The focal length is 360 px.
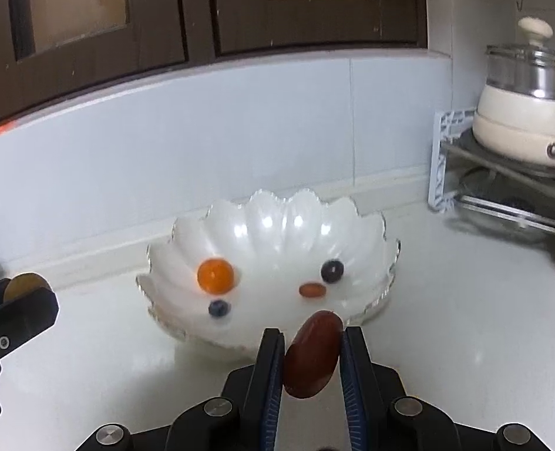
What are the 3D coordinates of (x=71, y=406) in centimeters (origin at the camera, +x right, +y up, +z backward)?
(-22.1, -18.4, -30.1)

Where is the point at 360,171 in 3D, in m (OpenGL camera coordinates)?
(0.129, 0.085, -0.556)

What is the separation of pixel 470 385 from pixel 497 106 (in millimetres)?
339

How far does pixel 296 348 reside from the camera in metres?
0.112

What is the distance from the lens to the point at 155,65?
468 mm

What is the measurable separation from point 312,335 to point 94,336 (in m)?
0.381

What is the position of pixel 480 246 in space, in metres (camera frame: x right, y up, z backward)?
(0.289, -0.029, -0.460)

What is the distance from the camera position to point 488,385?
0.883ft

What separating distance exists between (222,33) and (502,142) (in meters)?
0.411

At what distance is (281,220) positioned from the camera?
0.503 m

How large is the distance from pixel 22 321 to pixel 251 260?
0.373 metres

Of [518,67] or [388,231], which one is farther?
[388,231]

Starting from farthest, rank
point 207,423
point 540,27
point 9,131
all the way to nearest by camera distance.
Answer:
point 9,131 > point 540,27 > point 207,423

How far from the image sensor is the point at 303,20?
1.601 feet

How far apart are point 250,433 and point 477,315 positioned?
36.3 centimetres

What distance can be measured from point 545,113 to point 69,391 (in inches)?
25.01

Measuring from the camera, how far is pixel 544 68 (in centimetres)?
31.6

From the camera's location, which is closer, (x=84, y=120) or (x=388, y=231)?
(x=84, y=120)

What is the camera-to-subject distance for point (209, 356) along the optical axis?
0.355 metres

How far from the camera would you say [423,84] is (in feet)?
1.674

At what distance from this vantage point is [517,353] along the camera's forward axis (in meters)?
0.291

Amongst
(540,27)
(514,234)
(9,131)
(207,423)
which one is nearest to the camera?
(207,423)

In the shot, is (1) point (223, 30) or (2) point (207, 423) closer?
(2) point (207, 423)
